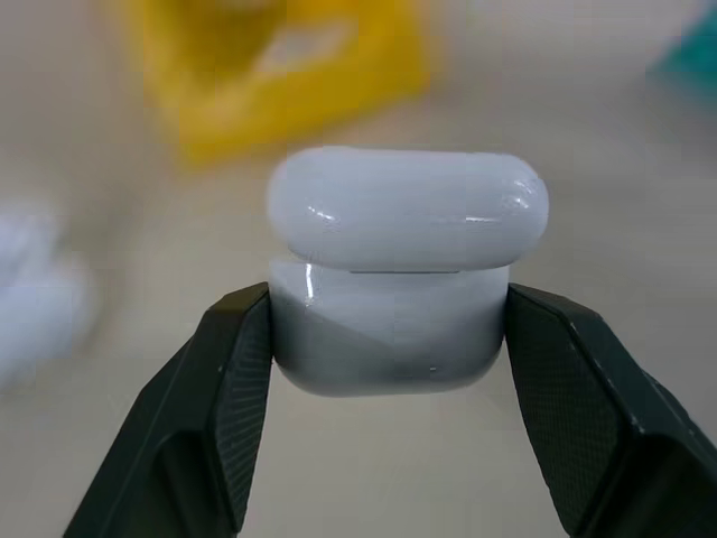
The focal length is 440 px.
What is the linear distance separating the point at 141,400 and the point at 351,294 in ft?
0.125

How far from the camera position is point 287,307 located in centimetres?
8.5

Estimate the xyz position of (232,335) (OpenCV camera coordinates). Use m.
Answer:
(-0.020, 0.011, 0.071)

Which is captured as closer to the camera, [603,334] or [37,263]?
[603,334]

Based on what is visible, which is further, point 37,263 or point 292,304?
point 37,263

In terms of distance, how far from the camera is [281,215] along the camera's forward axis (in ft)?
0.246

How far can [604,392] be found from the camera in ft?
0.200

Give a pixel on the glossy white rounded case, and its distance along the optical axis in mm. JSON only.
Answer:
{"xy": [406, 269], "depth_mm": 79}

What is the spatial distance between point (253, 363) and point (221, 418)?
1.8 cm

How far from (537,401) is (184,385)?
0.198 ft

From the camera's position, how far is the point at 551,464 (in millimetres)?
74

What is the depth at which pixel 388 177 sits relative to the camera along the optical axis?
0.247ft

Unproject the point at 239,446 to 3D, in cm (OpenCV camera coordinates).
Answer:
(-1.8, 2.7, 6.8)

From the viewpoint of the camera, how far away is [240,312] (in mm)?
78

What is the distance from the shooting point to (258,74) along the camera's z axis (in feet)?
0.569

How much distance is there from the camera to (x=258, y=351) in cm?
8.2

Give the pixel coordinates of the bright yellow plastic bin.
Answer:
[280, 83]

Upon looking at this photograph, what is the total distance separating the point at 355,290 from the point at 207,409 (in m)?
0.033

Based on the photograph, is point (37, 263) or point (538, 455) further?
point (37, 263)
